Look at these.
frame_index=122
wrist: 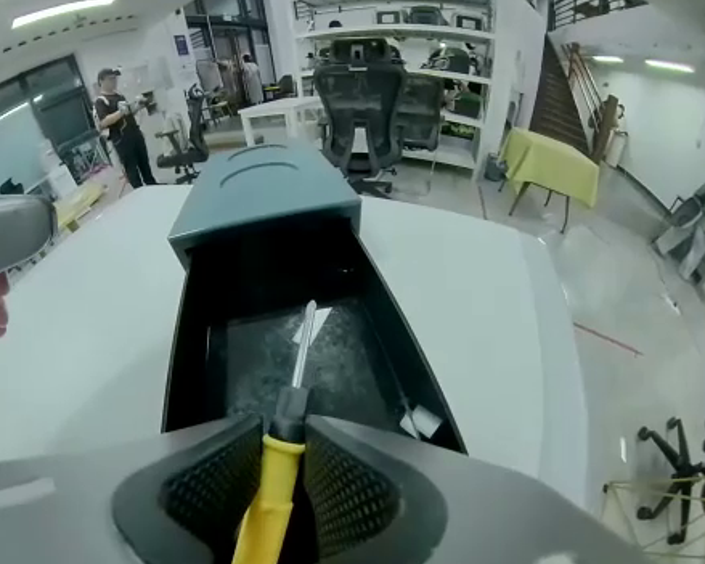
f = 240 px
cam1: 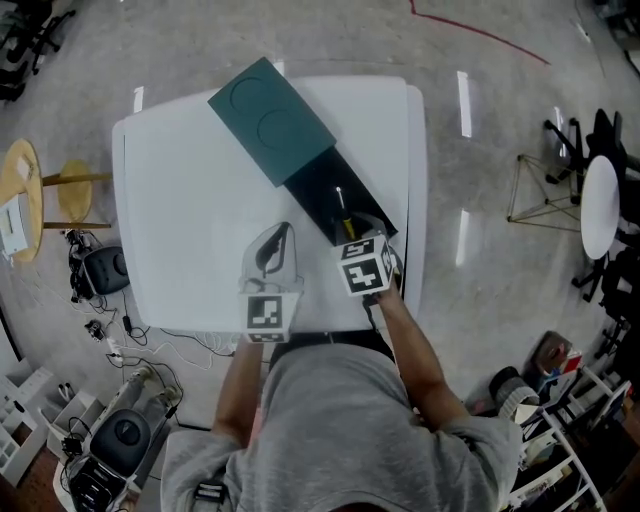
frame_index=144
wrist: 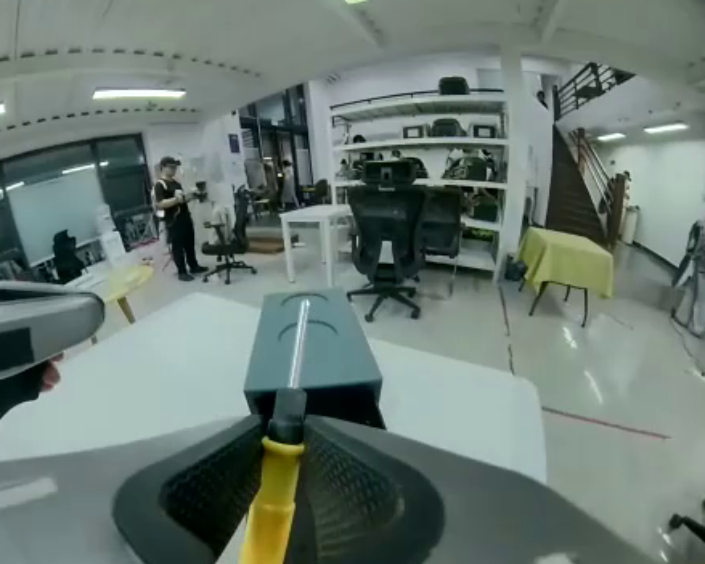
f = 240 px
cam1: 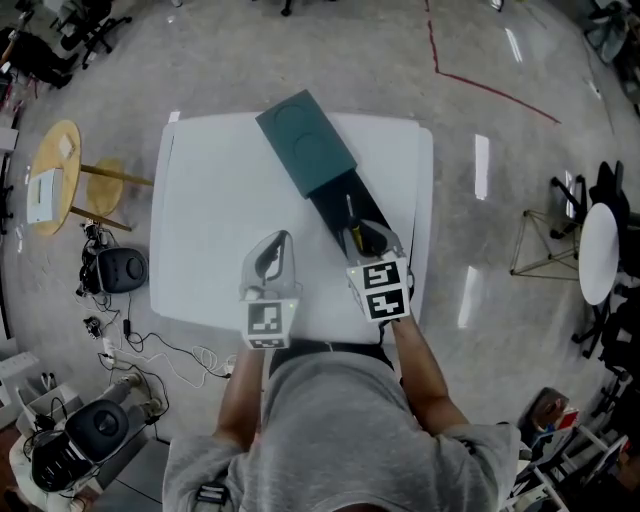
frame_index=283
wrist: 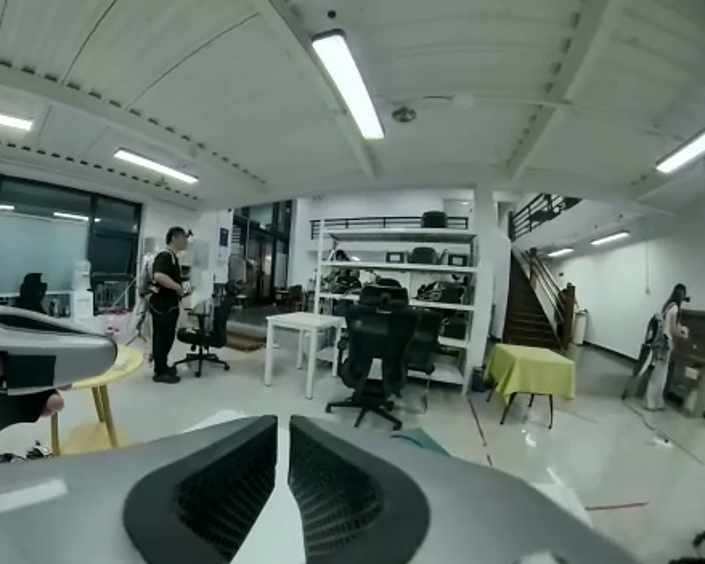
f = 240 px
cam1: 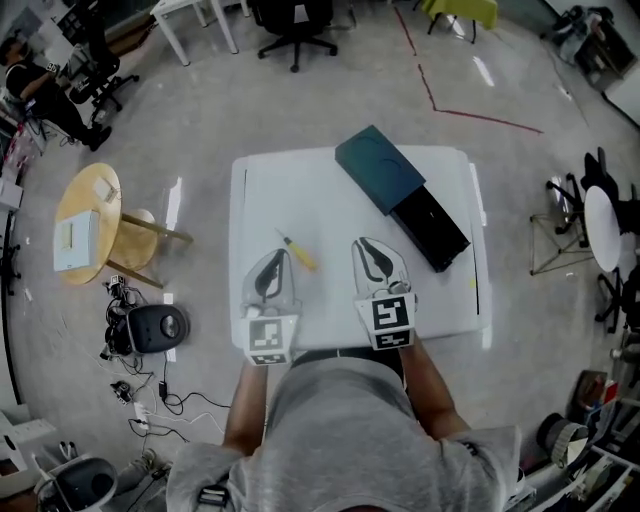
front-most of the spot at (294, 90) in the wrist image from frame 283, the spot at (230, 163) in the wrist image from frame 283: The spot at (294, 90) in the wrist image from frame 283.
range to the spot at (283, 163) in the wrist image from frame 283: 327.2 cm.
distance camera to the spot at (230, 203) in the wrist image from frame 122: 17.9 cm.
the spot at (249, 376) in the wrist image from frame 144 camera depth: 23.7 cm.
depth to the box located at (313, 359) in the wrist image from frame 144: 27.3 cm.
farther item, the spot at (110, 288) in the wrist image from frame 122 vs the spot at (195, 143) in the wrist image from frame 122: The spot at (195, 143) in the wrist image from frame 122.
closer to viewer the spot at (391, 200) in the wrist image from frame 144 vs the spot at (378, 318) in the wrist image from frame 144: The spot at (391, 200) in the wrist image from frame 144.
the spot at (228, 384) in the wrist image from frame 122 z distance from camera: 14.1 cm.
